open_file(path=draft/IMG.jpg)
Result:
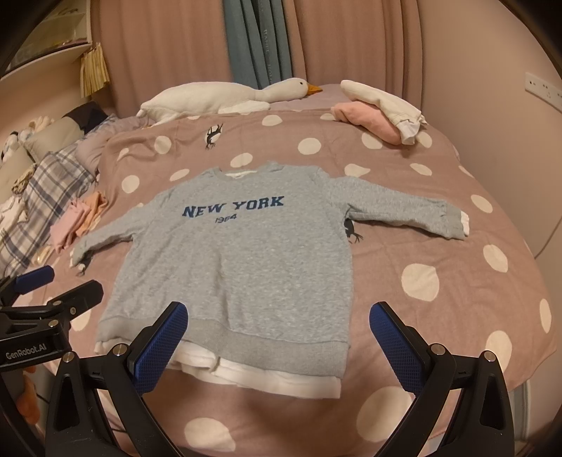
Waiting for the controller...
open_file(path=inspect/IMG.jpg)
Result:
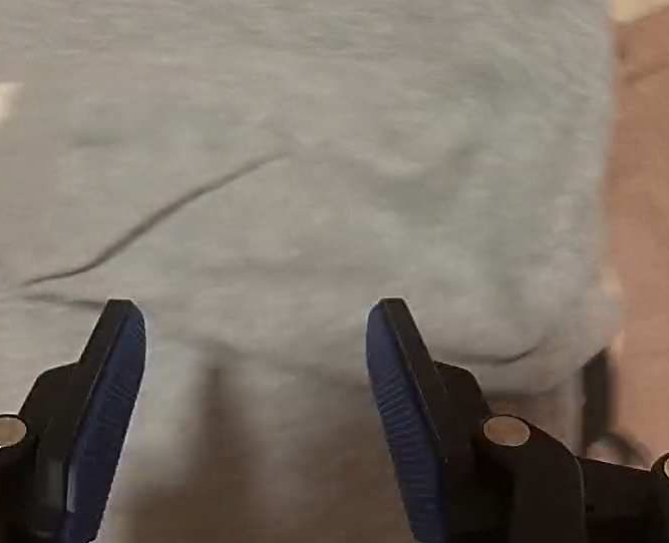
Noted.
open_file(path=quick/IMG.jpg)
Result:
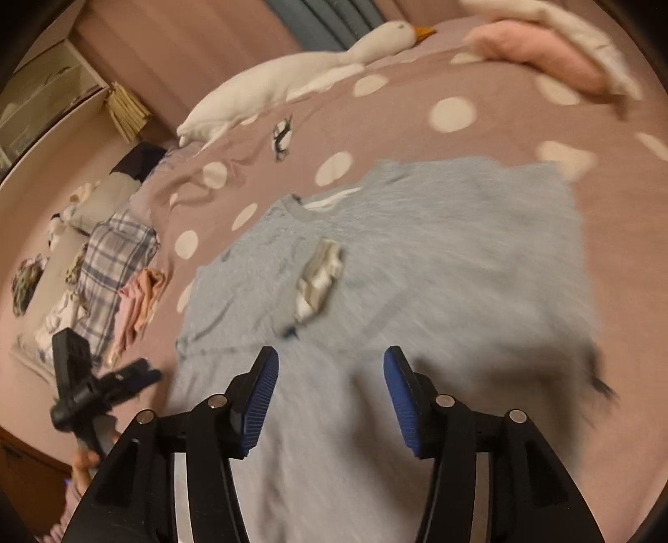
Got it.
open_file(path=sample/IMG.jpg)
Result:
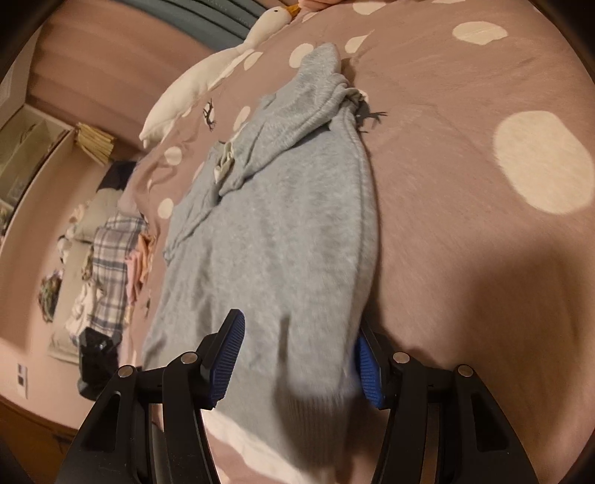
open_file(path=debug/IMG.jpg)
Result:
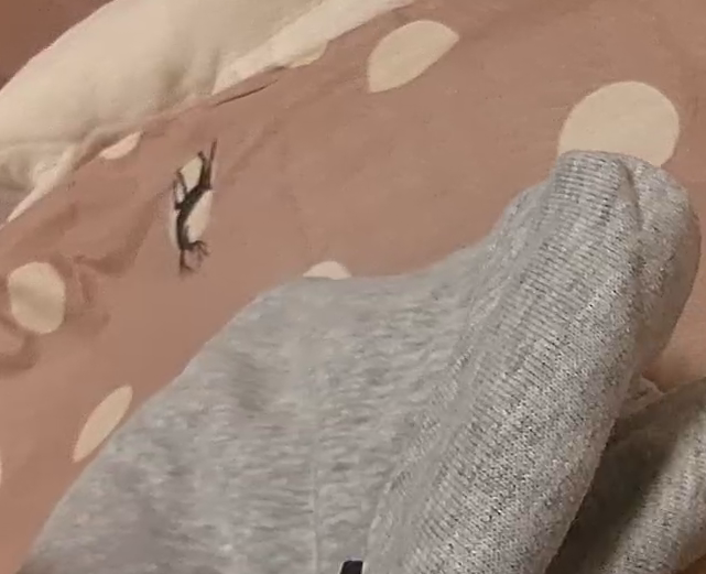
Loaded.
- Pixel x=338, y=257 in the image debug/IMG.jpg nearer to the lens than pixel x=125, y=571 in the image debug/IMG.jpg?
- nope
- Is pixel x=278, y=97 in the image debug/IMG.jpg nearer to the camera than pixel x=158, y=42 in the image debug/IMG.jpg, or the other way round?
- pixel x=278, y=97 in the image debug/IMG.jpg
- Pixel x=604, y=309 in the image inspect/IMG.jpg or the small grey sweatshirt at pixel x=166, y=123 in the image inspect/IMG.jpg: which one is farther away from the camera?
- the small grey sweatshirt at pixel x=166, y=123 in the image inspect/IMG.jpg
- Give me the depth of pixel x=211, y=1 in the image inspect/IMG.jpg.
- 235 millimetres
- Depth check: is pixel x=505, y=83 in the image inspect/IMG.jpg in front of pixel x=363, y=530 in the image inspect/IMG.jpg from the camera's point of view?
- nope
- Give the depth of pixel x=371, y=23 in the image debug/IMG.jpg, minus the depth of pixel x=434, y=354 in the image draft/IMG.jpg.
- 438 millimetres
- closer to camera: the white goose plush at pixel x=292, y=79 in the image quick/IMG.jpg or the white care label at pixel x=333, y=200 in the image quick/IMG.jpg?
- the white care label
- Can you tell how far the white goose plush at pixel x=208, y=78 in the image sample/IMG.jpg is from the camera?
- 578 millimetres
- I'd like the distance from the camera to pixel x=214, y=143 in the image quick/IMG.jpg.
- 532 millimetres
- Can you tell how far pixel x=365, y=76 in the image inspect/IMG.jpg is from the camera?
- 207 millimetres
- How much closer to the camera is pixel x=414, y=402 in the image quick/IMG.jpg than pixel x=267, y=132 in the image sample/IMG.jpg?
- 152 millimetres
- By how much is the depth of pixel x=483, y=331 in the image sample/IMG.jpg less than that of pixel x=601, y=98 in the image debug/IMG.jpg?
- 265 millimetres
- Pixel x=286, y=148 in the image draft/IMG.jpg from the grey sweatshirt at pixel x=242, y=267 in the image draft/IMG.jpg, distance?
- 563 millimetres
